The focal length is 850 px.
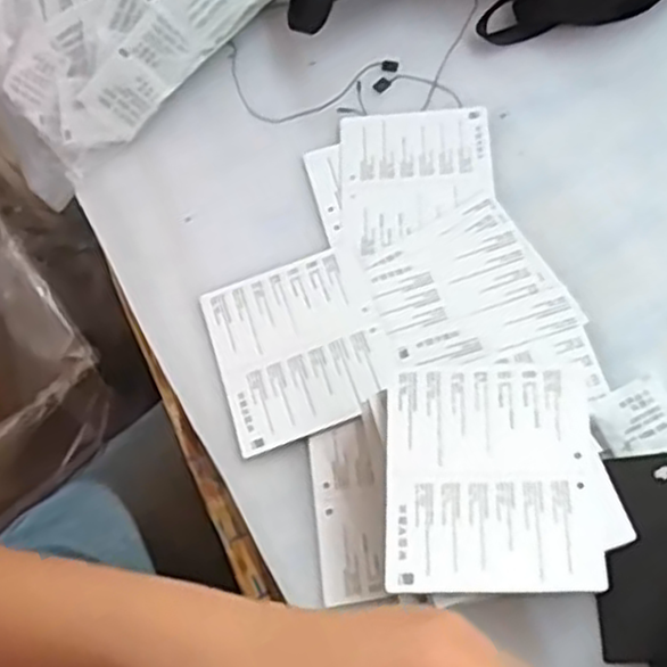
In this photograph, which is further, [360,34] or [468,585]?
[360,34]

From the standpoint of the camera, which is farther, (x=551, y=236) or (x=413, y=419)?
(x=551, y=236)

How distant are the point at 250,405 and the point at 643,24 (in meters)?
0.354

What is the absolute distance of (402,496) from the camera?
373 millimetres

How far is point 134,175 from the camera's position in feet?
1.747

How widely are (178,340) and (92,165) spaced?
14.1 cm

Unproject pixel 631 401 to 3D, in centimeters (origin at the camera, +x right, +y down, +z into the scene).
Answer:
(15.0, 3.4, 41.8)

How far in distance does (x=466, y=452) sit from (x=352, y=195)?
0.627 feet

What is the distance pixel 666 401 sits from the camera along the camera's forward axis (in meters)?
0.416

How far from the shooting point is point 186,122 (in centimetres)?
54.6

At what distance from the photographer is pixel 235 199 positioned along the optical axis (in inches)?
20.12

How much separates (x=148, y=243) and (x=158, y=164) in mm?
57

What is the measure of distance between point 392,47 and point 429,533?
329 millimetres

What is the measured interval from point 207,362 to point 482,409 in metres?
0.162

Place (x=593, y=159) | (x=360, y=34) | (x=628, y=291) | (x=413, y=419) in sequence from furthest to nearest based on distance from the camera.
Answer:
(x=360, y=34) > (x=593, y=159) > (x=628, y=291) > (x=413, y=419)

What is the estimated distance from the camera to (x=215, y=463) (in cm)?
44.4

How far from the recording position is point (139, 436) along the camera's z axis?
0.600 m

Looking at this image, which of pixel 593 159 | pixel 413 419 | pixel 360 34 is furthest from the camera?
pixel 360 34

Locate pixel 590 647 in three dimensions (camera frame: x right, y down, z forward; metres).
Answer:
(0.116, 0.141, 0.382)

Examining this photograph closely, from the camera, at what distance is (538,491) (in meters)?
0.366

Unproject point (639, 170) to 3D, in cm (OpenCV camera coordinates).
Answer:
(18.3, -9.7, 48.9)

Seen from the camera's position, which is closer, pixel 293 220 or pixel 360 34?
pixel 293 220

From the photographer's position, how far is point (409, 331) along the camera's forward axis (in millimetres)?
456
